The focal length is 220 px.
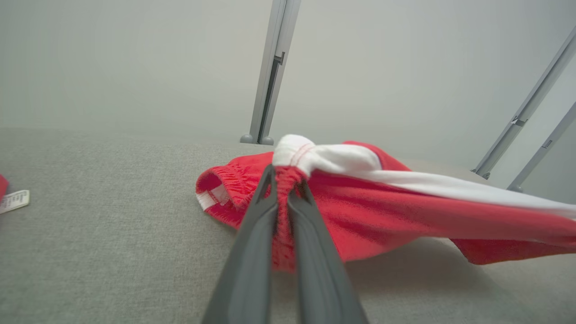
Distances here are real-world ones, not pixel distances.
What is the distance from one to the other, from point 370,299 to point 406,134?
0.786 meters

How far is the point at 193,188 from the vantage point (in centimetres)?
25.4

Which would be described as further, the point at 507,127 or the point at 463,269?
the point at 507,127

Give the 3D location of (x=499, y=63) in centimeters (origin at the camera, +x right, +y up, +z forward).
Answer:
(76.8, 33.5, 75.2)

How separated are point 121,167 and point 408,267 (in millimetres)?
344

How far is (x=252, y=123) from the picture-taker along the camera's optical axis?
27.03 inches

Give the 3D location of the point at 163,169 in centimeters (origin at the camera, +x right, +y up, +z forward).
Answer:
(-15.6, -1.7, 27.6)

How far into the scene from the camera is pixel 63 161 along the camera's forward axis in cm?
25.0

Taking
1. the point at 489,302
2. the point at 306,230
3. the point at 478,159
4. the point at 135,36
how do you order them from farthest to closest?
1. the point at 478,159
2. the point at 135,36
3. the point at 489,302
4. the point at 306,230

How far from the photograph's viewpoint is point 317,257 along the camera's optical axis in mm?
60

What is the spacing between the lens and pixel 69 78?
510 mm

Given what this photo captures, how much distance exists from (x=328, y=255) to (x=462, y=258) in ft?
0.955

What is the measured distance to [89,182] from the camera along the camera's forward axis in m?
0.228

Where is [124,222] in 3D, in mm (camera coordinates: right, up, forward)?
(-147, -61, 196)

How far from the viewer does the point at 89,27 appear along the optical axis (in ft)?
1.538

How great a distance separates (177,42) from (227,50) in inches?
4.68

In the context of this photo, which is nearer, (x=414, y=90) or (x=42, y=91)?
(x=42, y=91)

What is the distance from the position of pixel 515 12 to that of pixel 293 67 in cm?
76.3

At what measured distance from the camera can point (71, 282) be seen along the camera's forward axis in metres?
0.146

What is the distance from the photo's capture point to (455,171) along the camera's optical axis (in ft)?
1.747

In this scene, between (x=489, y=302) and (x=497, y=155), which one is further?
(x=497, y=155)

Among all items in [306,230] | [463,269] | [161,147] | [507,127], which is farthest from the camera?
[507,127]

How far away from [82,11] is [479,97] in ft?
4.101
